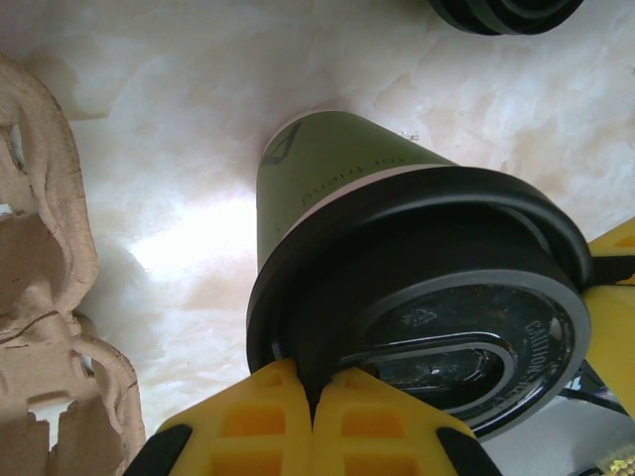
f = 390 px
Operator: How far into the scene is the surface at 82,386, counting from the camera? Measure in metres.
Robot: It's roughly 0.209 m from the lens.
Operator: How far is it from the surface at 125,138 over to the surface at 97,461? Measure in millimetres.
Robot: Best guess: 165 mm.
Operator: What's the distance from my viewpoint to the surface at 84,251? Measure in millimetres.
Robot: Close to 130 mm.
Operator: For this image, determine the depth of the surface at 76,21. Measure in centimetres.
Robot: The surface at 76,21 sits about 13.7 cm away.
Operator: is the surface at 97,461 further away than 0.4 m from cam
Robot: No.
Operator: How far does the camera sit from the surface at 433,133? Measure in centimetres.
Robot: 20.5 cm.
